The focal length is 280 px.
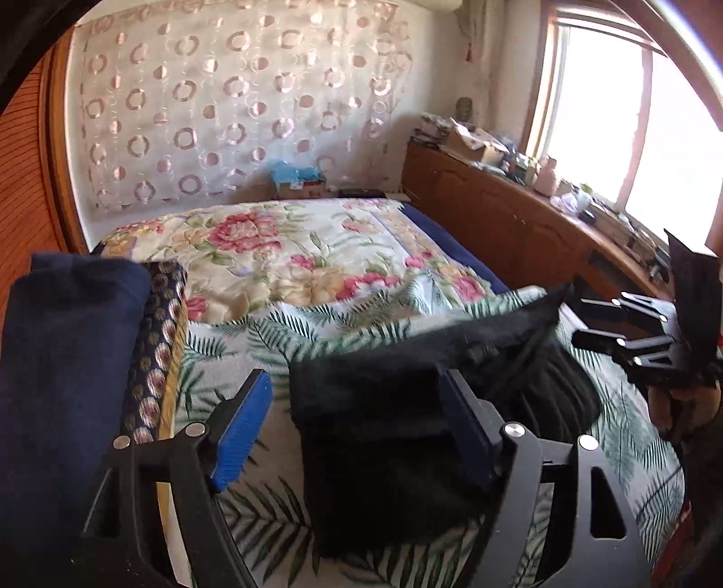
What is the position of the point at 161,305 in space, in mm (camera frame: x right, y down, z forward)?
(-133, 1, 161)

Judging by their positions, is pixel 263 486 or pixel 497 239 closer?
pixel 263 486

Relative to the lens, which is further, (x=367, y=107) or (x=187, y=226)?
(x=367, y=107)

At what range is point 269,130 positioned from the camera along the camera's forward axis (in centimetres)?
141.7

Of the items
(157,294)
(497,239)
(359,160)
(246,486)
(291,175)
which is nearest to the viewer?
(246,486)

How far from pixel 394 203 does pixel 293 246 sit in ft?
2.204

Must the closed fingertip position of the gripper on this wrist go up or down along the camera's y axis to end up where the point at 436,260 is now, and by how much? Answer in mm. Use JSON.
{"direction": "up", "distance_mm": 183}

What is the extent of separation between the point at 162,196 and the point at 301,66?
3.828ft

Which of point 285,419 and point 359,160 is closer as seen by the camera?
point 285,419

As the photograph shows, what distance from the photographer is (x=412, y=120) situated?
167.5 centimetres

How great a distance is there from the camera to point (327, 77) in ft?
4.255

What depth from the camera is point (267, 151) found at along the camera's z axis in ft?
4.913

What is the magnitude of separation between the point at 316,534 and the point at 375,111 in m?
2.015

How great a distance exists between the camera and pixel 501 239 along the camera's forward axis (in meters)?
1.335

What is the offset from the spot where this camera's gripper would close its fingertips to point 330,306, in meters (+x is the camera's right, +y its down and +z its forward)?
(-0.053, -0.030, 0.521)

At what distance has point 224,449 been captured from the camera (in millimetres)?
68

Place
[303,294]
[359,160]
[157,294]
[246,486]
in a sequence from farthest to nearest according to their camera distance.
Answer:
1. [359,160]
2. [303,294]
3. [157,294]
4. [246,486]

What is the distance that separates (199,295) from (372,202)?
35.99 inches

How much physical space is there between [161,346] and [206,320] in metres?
0.478

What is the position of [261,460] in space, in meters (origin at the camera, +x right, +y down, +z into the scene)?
(-0.061, 0.104, 0.158)

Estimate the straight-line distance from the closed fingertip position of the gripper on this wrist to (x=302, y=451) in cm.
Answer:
7.5

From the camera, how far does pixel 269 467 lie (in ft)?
0.509

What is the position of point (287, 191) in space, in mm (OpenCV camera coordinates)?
(-387, -657, 1510)

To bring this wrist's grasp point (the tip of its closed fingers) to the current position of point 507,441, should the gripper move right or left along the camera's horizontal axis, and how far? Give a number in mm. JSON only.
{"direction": "right", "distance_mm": 45}

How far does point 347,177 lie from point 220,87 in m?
1.067

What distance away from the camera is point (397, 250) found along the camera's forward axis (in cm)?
93.6

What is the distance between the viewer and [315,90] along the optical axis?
4.394 ft
